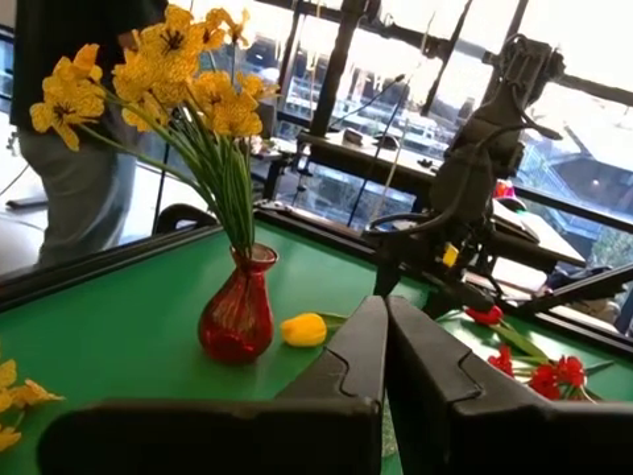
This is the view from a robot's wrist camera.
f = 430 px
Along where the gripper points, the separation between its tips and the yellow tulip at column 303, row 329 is 27.7 cm.
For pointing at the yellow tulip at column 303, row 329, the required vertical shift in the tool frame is down.
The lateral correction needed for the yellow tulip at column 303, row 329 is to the left.
